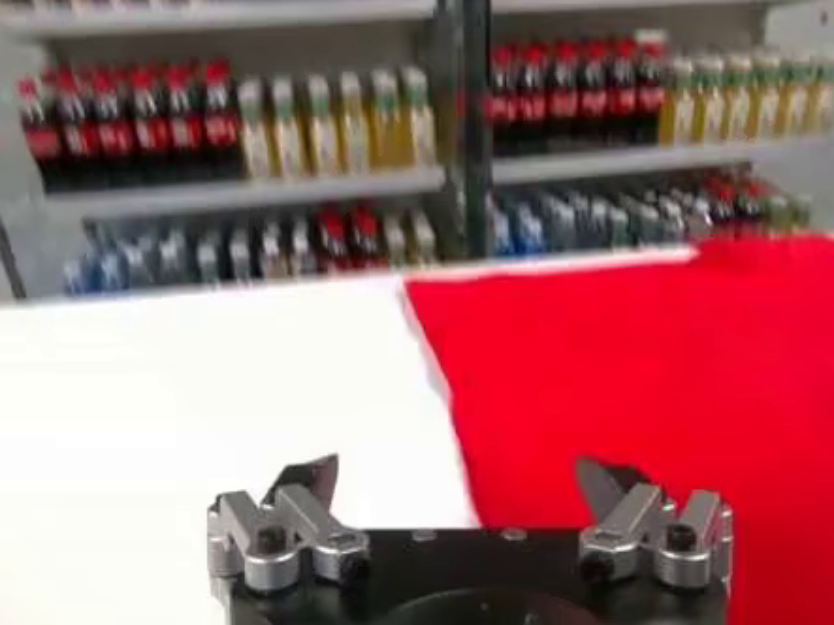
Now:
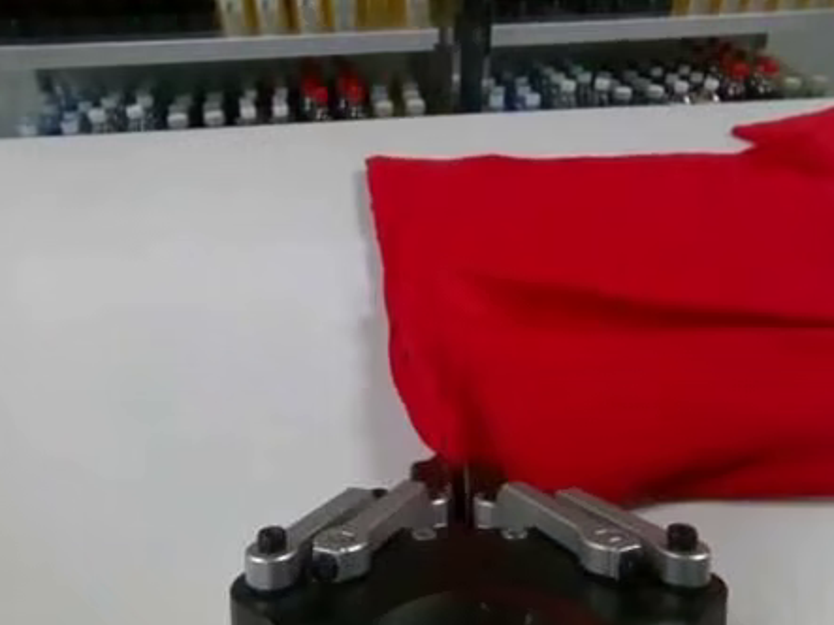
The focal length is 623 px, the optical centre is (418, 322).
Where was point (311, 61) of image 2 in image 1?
[330, 202]
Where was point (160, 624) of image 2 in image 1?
out of view
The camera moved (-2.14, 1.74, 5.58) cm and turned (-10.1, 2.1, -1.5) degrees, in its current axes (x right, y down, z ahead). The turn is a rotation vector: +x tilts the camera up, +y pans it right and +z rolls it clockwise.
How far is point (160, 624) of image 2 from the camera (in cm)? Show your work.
In image 1: out of view, so can't triangulate
Estimated depth ~ 20.0 cm
